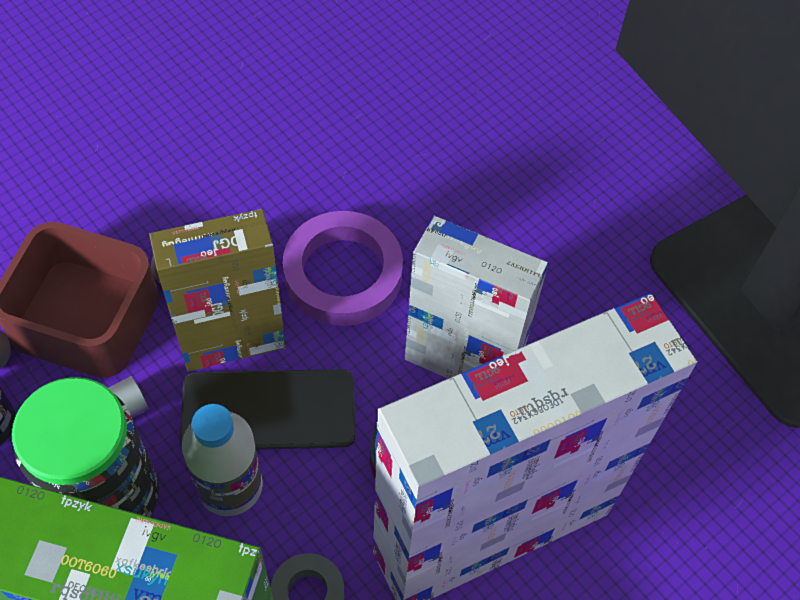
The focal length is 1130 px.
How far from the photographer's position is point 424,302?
36.16 inches

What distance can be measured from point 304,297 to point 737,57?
429mm

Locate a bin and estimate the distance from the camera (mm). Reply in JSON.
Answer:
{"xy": [77, 299], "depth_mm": 1039}

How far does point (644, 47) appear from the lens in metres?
1.064

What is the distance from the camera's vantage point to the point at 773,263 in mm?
993

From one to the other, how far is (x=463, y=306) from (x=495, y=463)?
0.229m

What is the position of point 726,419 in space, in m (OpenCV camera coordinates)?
(0.290, 0.106, 1.003)

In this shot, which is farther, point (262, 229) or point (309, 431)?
point (309, 431)

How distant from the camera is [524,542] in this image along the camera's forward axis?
899 mm

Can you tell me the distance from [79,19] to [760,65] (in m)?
0.708

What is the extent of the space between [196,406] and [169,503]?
87 millimetres

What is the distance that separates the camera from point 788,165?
0.957m

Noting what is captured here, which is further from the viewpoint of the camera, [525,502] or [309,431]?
[309,431]

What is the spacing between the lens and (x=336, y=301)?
1.022 meters

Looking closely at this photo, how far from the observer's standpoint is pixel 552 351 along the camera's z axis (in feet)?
2.304

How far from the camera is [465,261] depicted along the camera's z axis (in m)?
0.859

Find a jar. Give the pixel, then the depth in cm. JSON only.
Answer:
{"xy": [84, 446], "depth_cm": 81.3}

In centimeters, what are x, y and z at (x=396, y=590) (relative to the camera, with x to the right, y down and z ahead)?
(-0.3, 22.9, 88.9)

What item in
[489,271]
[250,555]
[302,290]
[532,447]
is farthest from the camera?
[302,290]
